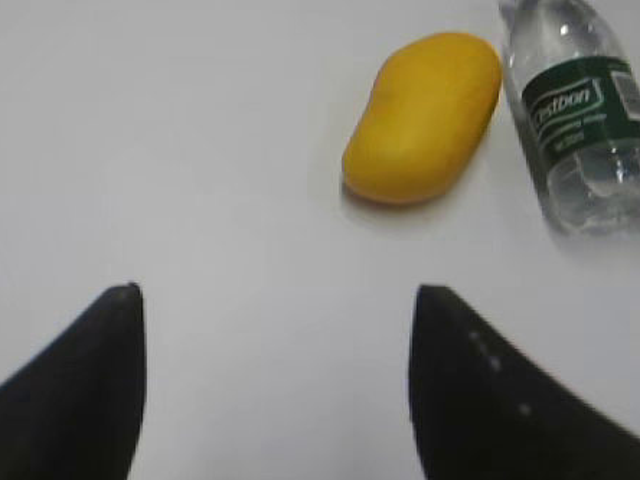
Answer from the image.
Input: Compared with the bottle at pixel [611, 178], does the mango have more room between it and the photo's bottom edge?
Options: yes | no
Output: yes
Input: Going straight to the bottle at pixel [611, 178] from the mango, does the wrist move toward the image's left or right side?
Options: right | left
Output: right
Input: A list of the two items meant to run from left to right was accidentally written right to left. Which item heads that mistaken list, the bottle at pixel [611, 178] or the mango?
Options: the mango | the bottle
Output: the bottle
